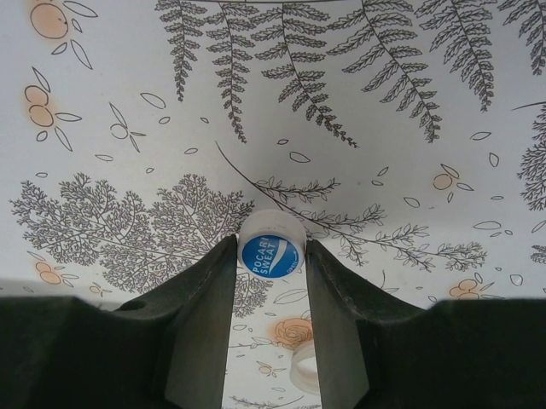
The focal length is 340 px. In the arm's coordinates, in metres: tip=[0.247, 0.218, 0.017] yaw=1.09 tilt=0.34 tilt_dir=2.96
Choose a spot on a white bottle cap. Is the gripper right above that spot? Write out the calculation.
White bottle cap: at (271, 236)
Going straight down, the gripper lands at: (270, 246)
Error right in the picture ≈ 0.002 m
Error up in the picture ≈ 0.013 m
Picture right, in the arm's axes = (cos(yaw), sin(yaw)) = (cos(1.09), sin(1.09)) = (0.462, 0.887)
Picture up, in the arm's axes = (-sin(yaw), cos(yaw)) = (-0.887, 0.462)
Move = error right * picture right + error up * picture up = 0.002 * (0.462, 0.887) + 0.013 * (-0.887, 0.462) = (-0.011, 0.008) m
Goal = tip + move = (0.247, 0.218) + (-0.011, 0.008) = (0.236, 0.226) m
Length of the move = sqrt((-0.011)^2 + 0.008^2) = 0.014 m
Lined up (within 0.02 m)? 0.014 < 0.02, so yes
